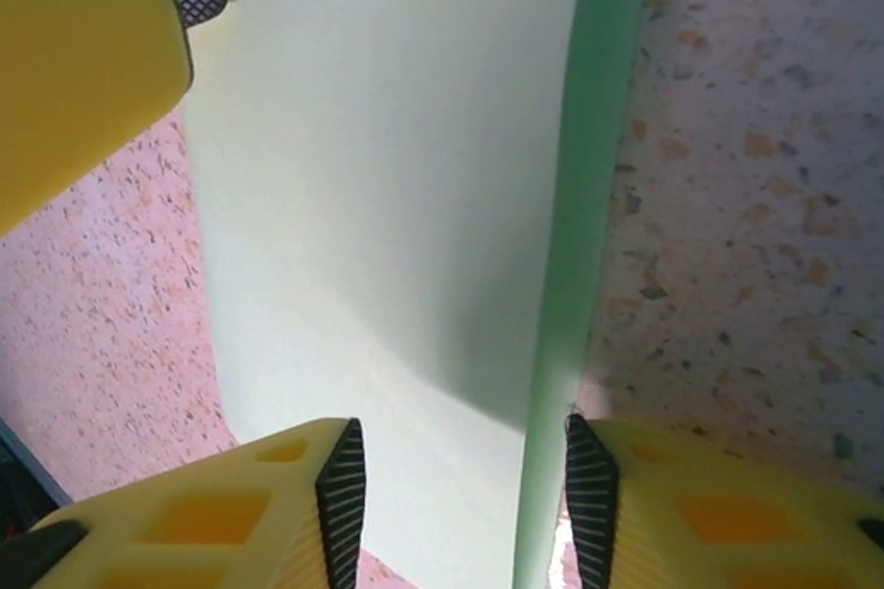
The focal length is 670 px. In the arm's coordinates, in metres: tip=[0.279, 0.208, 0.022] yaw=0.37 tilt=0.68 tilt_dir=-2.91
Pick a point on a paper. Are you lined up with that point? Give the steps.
Paper: pixel (403, 76)
Spot straight below the gripper: (524, 399)
Error right in the picture ~ -0.021 m
Error up in the picture ~ 0.048 m
Picture right, in the arm's axes = (cos(yaw), sin(yaw)) = (cos(0.37), sin(0.37)) = (0.932, 0.362)
Picture up, in the arm's axes = (-sin(yaw), cos(yaw)) = (-0.362, 0.932)
Move = error right * picture right + error up * picture up = -0.021 * (0.932, 0.362) + 0.048 * (-0.362, 0.932) = (-0.037, 0.037) m
Target = tip + move = (0.279, 0.208) + (-0.037, 0.037) = (0.242, 0.245) m
Distance to move = sqrt((-0.037)**2 + 0.037**2) = 0.052 m
Lined up (within 0.02 m)? 0.052 >= 0.02, so no
